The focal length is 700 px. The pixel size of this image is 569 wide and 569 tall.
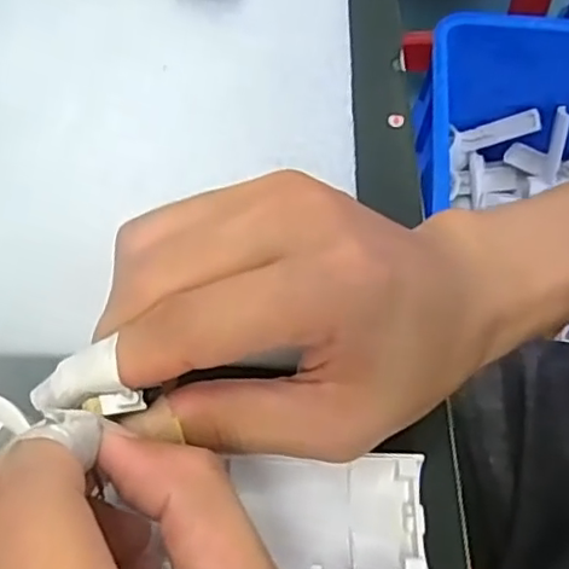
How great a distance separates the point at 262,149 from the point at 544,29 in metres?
0.707

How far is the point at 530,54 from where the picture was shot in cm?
89.5

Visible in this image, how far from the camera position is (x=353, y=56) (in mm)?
293

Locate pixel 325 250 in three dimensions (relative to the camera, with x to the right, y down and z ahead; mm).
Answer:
(9, -8, 165)

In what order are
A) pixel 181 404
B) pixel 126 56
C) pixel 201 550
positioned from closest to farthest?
pixel 201 550 < pixel 181 404 < pixel 126 56

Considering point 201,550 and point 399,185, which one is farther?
point 399,185

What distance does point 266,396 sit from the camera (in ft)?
0.613

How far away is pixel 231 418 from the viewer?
0.601ft

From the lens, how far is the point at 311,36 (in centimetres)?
29.6

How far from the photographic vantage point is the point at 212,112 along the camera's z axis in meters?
0.280

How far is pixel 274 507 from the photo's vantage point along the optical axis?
0.699 ft

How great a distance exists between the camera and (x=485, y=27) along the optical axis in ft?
2.791

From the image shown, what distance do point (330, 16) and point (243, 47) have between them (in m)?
0.041

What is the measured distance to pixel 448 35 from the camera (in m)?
0.860

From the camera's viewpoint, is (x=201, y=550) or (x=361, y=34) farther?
(x=361, y=34)

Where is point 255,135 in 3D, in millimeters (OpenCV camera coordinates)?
(-12, -59, 277)

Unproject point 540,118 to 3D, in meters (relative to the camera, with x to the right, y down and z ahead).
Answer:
(0.347, -0.227, 0.982)

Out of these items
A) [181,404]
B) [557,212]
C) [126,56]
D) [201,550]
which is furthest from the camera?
[126,56]

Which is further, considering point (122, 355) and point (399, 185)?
point (399, 185)

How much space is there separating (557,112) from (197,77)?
812 mm

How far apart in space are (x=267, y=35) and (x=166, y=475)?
206 mm

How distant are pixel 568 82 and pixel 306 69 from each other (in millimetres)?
763

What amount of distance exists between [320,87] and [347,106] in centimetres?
1.4
